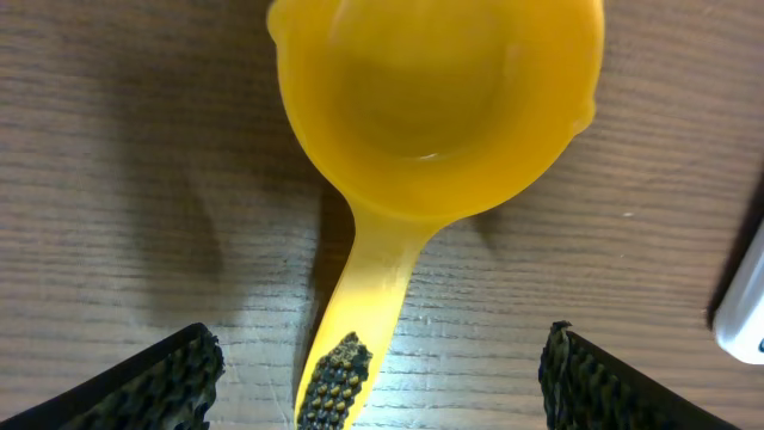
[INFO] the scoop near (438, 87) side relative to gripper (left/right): right
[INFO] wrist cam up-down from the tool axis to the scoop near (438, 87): 5.7 centimetres up
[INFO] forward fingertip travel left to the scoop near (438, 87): 3.9 centimetres
